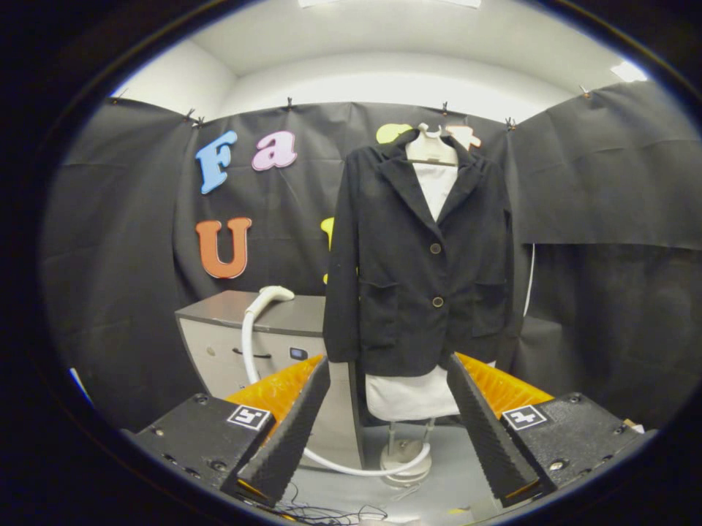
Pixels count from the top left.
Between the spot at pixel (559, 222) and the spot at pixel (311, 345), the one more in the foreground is the spot at pixel (311, 345).
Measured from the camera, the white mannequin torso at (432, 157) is 506 mm away.
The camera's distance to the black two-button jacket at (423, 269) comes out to 468 mm.
